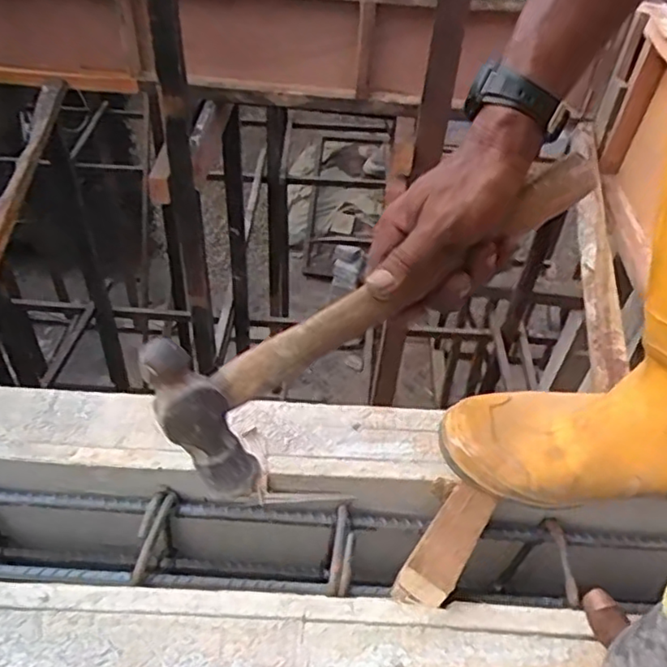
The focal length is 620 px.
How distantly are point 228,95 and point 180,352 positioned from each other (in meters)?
1.48

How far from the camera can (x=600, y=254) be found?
127.8 cm

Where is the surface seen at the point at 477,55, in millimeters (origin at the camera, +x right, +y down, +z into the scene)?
(329, -635, 1426)

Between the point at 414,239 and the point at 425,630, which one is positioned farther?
the point at 425,630

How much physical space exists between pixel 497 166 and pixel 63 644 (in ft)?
1.34

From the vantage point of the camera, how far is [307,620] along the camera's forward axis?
0.42 metres

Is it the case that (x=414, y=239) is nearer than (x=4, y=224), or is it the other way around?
(x=414, y=239)

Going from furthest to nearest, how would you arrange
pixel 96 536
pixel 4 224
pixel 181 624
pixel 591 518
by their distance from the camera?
pixel 4 224
pixel 96 536
pixel 591 518
pixel 181 624

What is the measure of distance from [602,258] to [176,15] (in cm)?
101.9

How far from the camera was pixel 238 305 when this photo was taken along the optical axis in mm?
2698

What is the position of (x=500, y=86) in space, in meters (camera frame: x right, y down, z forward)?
(0.102, -0.151, 0.382)

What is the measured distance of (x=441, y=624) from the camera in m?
0.42

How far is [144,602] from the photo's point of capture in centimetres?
42.3

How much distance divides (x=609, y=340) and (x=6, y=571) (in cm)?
98.1

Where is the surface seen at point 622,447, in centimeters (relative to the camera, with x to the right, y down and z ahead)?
(20.8, 8.2, 45.0)

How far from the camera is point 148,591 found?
0.43 metres

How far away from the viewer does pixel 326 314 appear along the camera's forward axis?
1.288 feet

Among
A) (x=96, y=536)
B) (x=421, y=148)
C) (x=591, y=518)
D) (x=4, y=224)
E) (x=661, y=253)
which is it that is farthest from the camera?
(x=421, y=148)

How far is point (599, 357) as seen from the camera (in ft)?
3.57

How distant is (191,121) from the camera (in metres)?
1.52

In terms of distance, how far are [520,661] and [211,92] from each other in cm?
154.0

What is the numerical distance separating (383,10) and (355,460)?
1.27 meters

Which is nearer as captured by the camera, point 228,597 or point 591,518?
point 228,597
